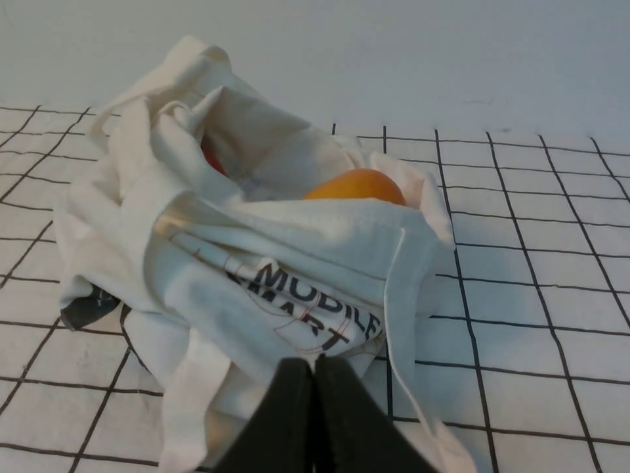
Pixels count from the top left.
In this picture, how far from the camera is the spot at x=220, y=370?
25.2 cm
Guess how far the spot at x=186, y=27 is from the lens.
52.0 cm
whats closer to the camera the spot at x=248, y=432 or the spot at x=228, y=25
the spot at x=248, y=432
When you look at this picture and think about how far things are from the camera, which would you say is nearer, the spot at x=348, y=266 or the spot at x=281, y=451?
the spot at x=281, y=451
